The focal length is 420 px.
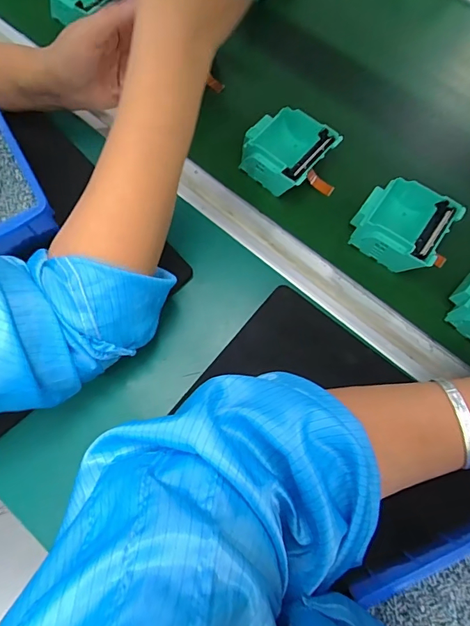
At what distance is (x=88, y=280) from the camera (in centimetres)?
28.1

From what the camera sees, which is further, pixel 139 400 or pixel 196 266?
pixel 196 266

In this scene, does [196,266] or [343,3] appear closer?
[196,266]

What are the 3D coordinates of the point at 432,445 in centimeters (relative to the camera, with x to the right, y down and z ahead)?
(13.1, 8.8, 28.1)

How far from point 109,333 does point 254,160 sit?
22.8cm

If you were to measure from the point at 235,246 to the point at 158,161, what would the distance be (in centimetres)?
13.9

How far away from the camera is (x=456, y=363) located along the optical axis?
37.6cm

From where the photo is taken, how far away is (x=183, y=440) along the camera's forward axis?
0.24m

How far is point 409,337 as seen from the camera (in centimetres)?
38.3

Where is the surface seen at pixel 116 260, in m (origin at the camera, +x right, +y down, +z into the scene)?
(-0.082, -0.036, 0.293)

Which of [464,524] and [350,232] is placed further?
[350,232]

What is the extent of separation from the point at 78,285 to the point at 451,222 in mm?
327

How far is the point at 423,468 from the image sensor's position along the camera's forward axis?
28.4cm

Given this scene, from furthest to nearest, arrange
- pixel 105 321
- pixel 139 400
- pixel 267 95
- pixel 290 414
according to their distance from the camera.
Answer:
pixel 267 95 > pixel 139 400 > pixel 105 321 > pixel 290 414

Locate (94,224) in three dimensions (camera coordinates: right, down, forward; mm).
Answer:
(-95, -60, 284)

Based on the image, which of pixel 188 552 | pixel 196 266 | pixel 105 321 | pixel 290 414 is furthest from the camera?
pixel 196 266

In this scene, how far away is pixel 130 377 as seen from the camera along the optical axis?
0.37m

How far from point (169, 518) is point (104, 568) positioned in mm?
34

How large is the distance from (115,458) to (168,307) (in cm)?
15.1

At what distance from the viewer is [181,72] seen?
0.870ft

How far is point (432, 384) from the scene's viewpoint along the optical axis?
0.30m

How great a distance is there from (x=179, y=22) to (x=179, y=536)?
11.21 inches

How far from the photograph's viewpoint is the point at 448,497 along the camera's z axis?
1.088ft
